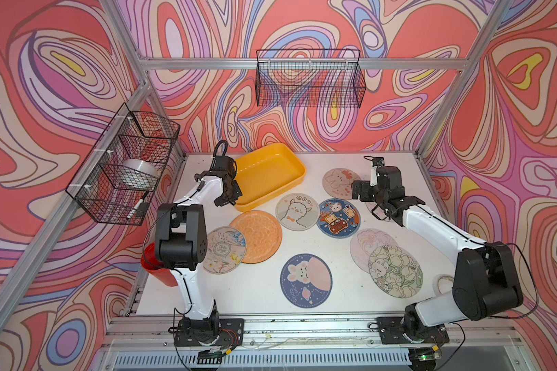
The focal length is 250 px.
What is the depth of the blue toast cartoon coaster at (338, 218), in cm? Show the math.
Real size ≈ 17.9 cm
Endpoints: (316, 218), (361, 218)
Size in the image = 361 - 316 = 45 px
Distance = focal length × real size / size in the image = 250 × 17.9 / 45 = 99.4 cm
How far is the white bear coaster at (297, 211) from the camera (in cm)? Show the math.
Real size ≈ 18.2 cm
Endpoints: (275, 211), (319, 211)
Size in the image = 319 - 275 = 44 px
Distance = focal length × real size / size in the image = 250 × 18.2 / 44 = 103.4 cm
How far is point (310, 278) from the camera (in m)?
0.852
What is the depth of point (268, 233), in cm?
95.1
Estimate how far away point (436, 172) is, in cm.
115.2
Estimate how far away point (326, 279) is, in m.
0.853
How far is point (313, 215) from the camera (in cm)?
100.6
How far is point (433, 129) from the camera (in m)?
1.136
